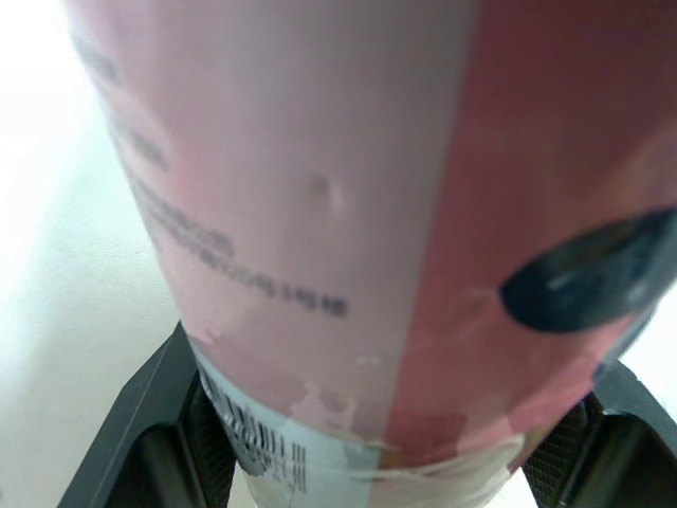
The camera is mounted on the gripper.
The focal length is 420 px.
Determine whether the spot at [24, 276] is positioned farther from the camera than the spot at [254, 196]. Yes.
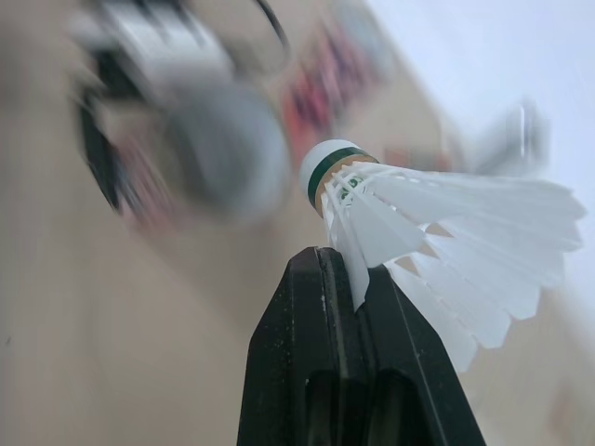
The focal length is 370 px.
Determine whether the spot at [320, 179] is positioned farther from the camera than the spot at [314, 308]. Yes.
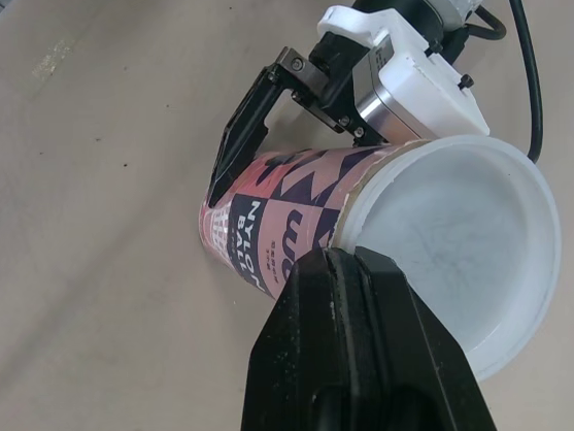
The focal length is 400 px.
Determine whether the spot at [150, 172] is positioned farther from the camera than the cloudy white lid near [459, 241]. Yes.
